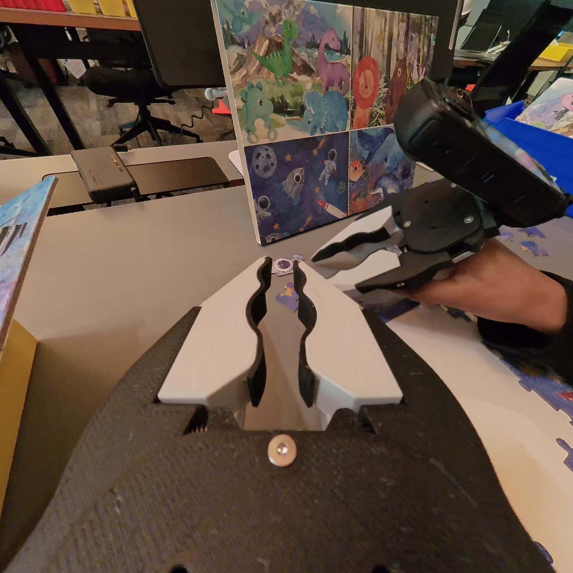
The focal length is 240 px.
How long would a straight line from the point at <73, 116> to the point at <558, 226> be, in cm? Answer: 331.9 centimeters
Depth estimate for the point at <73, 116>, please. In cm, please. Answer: 219.0 centimeters
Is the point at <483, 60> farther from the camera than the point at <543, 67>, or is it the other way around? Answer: The point at <543, 67>
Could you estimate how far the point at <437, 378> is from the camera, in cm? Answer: 6.9 centimeters
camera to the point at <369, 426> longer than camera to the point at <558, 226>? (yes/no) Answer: No
